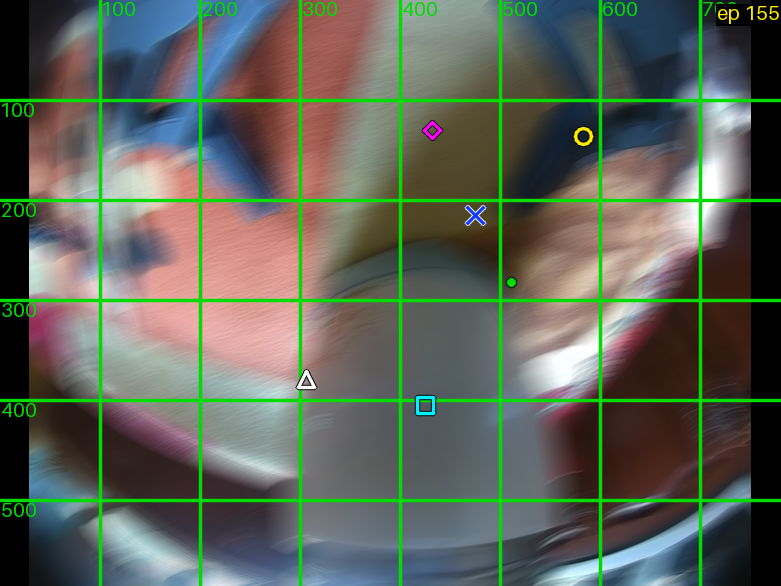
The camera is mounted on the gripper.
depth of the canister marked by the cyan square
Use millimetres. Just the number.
64

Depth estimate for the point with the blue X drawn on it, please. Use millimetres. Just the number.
113

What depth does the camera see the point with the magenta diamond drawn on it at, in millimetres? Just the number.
93

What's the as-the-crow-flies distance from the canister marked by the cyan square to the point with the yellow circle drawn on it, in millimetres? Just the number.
89

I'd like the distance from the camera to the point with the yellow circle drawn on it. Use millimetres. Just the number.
59

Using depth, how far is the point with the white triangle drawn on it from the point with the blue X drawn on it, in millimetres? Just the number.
93

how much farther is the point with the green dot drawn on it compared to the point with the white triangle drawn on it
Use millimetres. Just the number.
44

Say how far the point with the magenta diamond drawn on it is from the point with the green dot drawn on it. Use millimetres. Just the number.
82

